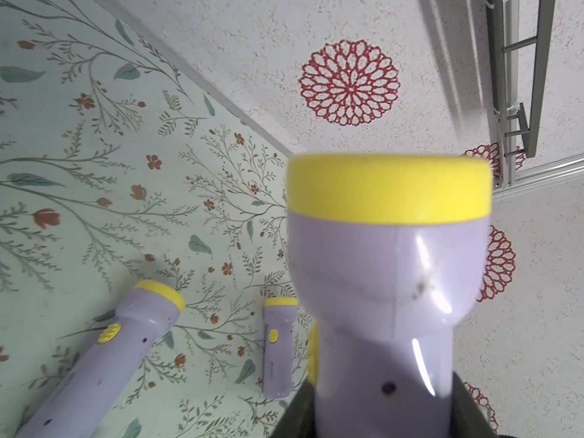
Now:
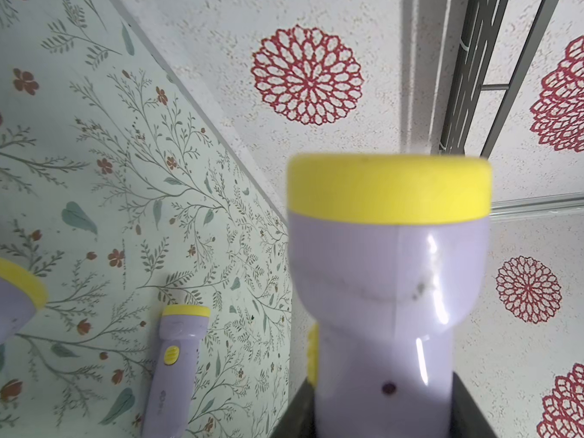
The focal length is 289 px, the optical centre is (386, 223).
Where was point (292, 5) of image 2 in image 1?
[317, 29]
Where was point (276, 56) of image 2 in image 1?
[317, 76]
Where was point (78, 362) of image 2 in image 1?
[215, 342]
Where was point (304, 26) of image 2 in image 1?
[332, 43]
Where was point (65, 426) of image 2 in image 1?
[214, 384]
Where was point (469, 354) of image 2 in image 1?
[566, 326]
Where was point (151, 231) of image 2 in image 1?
[247, 245]
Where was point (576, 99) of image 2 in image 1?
out of view
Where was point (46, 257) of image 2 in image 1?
[185, 275]
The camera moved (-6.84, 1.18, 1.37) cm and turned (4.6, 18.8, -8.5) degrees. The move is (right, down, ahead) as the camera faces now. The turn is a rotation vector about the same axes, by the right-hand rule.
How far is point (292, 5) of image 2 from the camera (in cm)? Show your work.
Same point in image 1: (317, 29)
Lens distortion: small, but non-square pixels can throw off triangulation
Depth ≈ 34.7 cm
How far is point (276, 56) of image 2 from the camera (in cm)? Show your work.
Same point in image 1: (317, 76)
Lens distortion: small, but non-square pixels can throw off triangulation
Depth ≈ 40.2 cm
